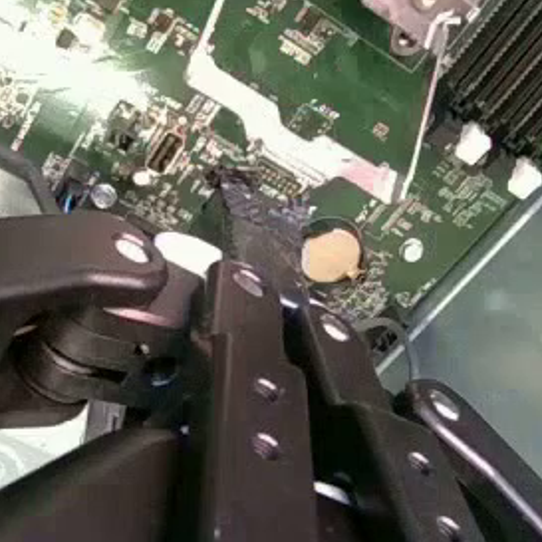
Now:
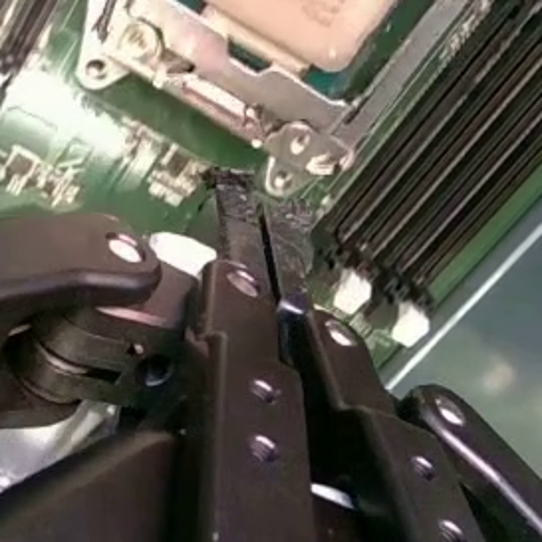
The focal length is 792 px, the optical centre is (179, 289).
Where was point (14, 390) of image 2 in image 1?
on the gripper
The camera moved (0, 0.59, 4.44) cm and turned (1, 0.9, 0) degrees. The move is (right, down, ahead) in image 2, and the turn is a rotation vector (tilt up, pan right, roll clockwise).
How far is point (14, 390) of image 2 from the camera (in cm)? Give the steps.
Same point in image 1: it moves with the camera, so can't triangulate
Estimated depth ≈ 10.8 cm
